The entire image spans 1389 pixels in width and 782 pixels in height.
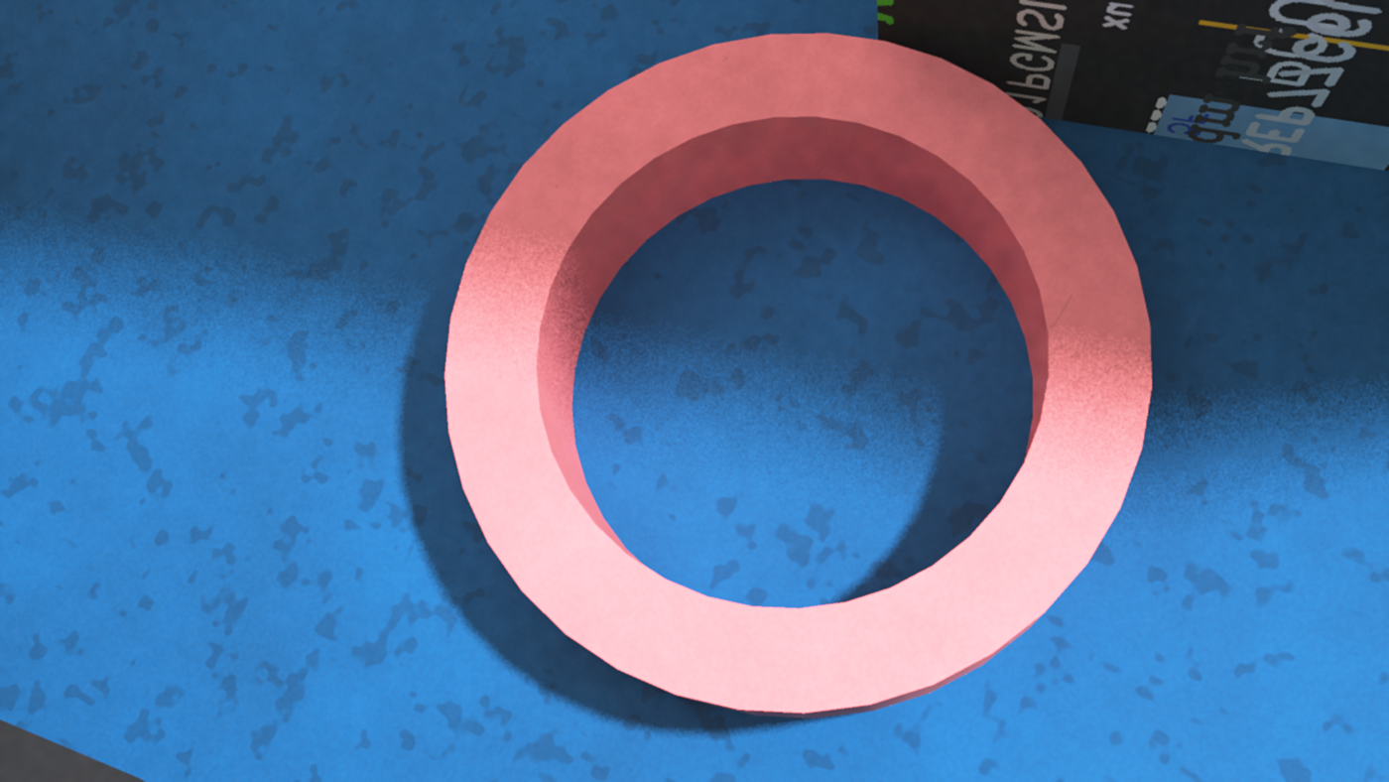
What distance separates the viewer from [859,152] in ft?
0.735

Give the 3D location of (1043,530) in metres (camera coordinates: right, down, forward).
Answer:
(0.049, 0.019, 0.194)

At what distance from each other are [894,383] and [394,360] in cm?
8.6

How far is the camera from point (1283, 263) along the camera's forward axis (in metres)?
0.223

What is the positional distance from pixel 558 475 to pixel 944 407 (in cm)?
6.4

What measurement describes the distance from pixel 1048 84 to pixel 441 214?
10.6 centimetres

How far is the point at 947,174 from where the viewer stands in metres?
0.213

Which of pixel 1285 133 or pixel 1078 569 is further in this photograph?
pixel 1285 133

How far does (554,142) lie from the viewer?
0.220 m

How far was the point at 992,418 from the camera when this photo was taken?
0.223 m

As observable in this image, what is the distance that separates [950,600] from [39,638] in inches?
6.07

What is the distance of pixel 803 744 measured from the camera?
0.704ft

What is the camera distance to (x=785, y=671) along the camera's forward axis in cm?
19.4

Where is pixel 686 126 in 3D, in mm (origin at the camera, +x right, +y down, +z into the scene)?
(-1, -41, 218)

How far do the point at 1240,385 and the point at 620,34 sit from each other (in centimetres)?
12.2

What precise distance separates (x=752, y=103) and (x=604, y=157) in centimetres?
2.5

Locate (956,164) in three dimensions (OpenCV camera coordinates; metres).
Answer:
(0.040, -0.034, 0.210)

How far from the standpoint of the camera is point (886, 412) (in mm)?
226

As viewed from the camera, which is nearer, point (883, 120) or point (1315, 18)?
point (1315, 18)

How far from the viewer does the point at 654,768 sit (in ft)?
0.711
